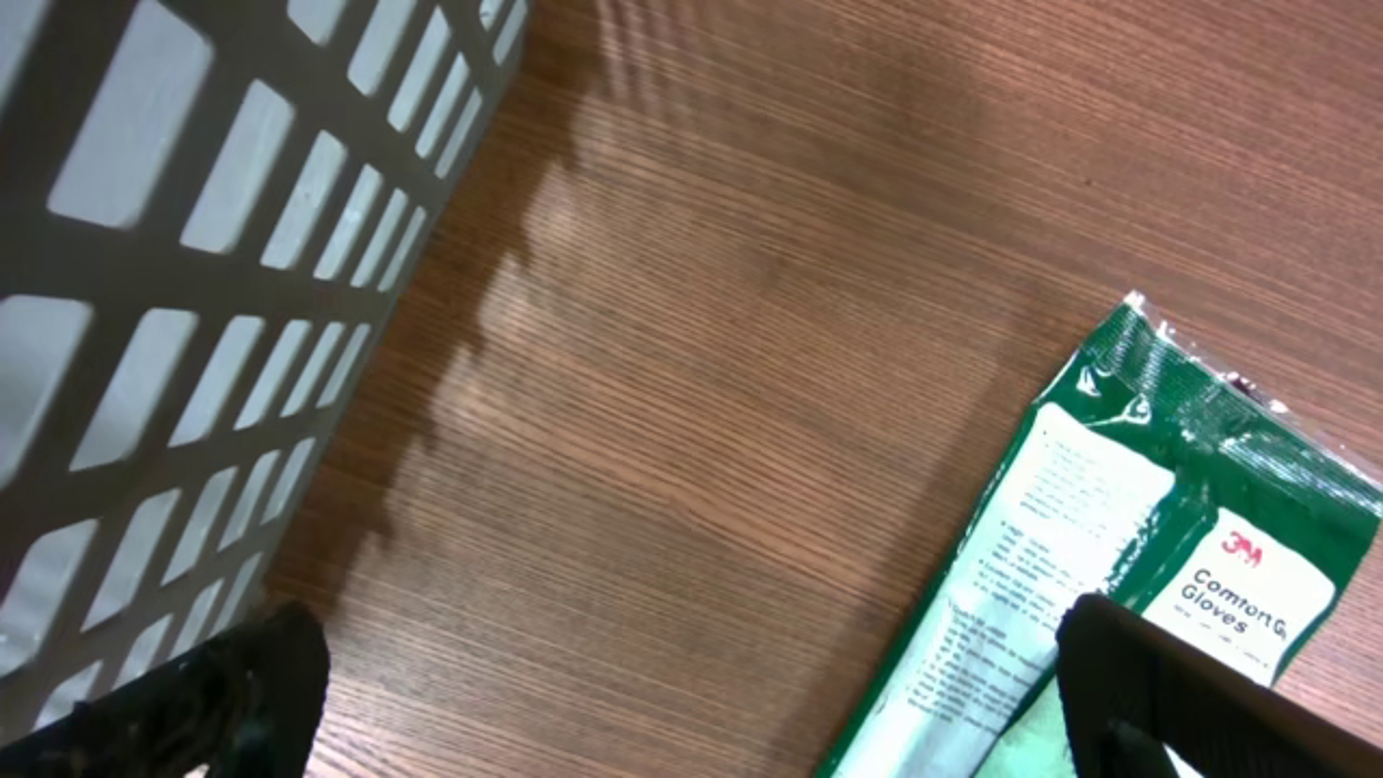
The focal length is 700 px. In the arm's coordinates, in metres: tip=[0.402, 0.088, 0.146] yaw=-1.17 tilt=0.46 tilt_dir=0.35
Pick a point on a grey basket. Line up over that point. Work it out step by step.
Grey basket: pixel (238, 137)
Going straight down, the gripper lands at: (678, 486)
Offset right in the picture: about -0.067 m
Offset up in the picture: about 0.070 m
Picture right, in the arm's axes = (cos(yaw), sin(yaw)) = (cos(-1.17), sin(-1.17)) = (0.390, -0.921)
Picture up, in the arm's axes = (-sin(yaw), cos(yaw)) = (0.921, 0.390)
Move = offset right * picture right + offset up * picture up = -0.067 * (0.390, -0.921) + 0.070 * (0.921, 0.390) = (0.038, 0.089) m
New position = tip + move = (0.402, 0.088) + (0.038, 0.089) = (0.440, 0.177) m
Distance to move = sqrt(0.038^2 + 0.089^2) = 0.097 m
Already lined up (within 0.02 m)? 0.097 >= 0.02, so no
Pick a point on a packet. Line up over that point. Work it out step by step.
Packet: pixel (1170, 500)
Going straight down, the gripper lands at: (678, 486)
Offset right in the picture: about 0.171 m
Offset up in the picture: about -0.002 m
Picture right, in the arm's axes = (cos(yaw), sin(yaw)) = (cos(-1.17), sin(-1.17)) = (0.390, -0.921)
Picture up, in the arm's axes = (-sin(yaw), cos(yaw)) = (0.921, 0.390)
Move = offset right * picture right + offset up * picture up = 0.171 * (0.390, -0.921) + (-0.002) * (0.921, 0.390) = (0.065, -0.158) m
New position = tip + move = (0.402, 0.088) + (0.065, -0.158) = (0.467, -0.070) m
Distance to move = sqrt(0.065^2 + (-0.158)^2) = 0.171 m
Already lined up (within 0.02 m)? 0.171 >= 0.02, so no
